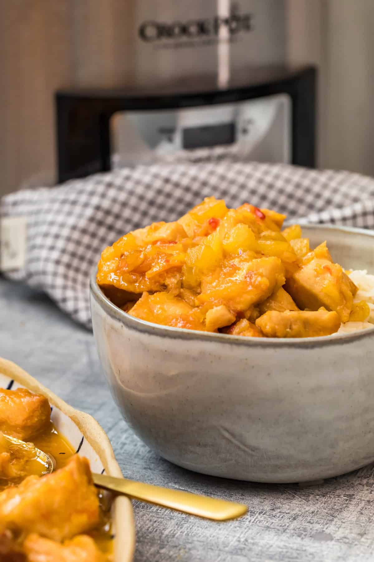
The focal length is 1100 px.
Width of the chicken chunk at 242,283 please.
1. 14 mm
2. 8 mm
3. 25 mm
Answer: 3
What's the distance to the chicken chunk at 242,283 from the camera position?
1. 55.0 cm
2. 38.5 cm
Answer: 1
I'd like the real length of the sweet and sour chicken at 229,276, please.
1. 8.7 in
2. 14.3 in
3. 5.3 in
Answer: 3
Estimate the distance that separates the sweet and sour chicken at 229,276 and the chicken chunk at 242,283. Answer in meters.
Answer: 0.014 m.
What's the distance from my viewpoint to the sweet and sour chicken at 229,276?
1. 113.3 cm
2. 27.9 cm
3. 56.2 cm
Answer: 3
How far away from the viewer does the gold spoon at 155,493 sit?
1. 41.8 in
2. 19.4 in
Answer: 2
